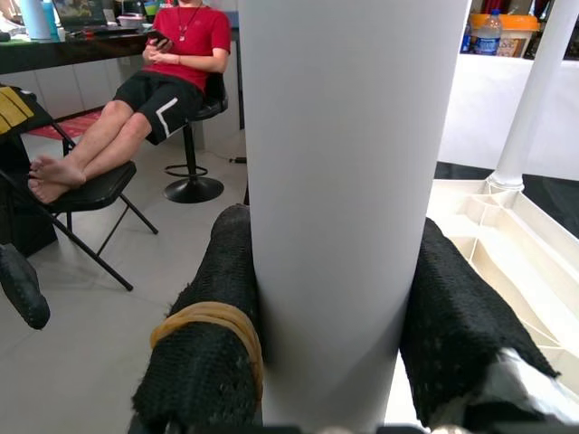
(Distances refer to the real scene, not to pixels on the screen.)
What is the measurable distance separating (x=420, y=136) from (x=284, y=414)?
2.55 inches

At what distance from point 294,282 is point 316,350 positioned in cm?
1.5

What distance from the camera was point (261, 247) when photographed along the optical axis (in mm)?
65

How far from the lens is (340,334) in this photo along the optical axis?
0.213ft

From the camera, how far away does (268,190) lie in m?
0.06

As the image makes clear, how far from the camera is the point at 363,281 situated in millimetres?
61

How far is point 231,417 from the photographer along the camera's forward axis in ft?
0.20

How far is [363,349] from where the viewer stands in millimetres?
68

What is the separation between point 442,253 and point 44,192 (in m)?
1.41

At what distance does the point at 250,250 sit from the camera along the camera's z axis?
2.96 inches

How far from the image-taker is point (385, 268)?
0.200 ft

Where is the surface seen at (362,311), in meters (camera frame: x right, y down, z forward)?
(0.013, 0.017, 0.063)

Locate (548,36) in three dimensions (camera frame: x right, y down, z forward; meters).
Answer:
(0.352, -0.238, 0.490)

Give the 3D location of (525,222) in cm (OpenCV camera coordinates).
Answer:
(36.4, 1.6, 55.6)

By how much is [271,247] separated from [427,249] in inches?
1.28

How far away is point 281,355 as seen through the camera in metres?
0.07

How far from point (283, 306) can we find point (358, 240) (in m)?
0.02
